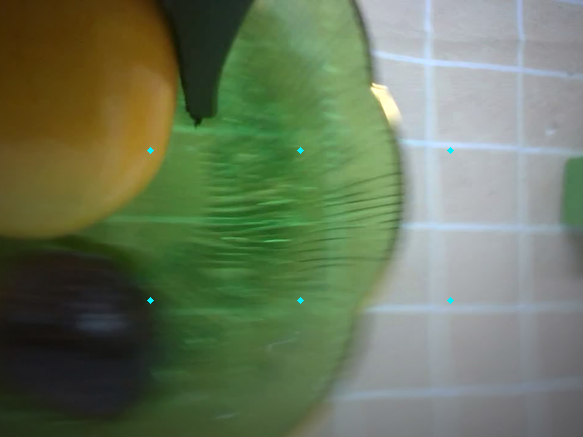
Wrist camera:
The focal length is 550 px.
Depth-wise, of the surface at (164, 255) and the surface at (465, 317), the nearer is the surface at (164, 255).
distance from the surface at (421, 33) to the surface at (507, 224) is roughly 4.1 inches
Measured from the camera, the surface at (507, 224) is 11.0 inches away.
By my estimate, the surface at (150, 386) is 8.4 inches from the camera.
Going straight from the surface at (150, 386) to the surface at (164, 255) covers 2.1 inches.
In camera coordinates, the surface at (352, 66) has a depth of 9.9 inches.
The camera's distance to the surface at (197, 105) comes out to 4.1 inches.
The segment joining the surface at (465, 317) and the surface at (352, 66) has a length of 5.2 inches.
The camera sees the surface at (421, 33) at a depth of 10.6 inches.
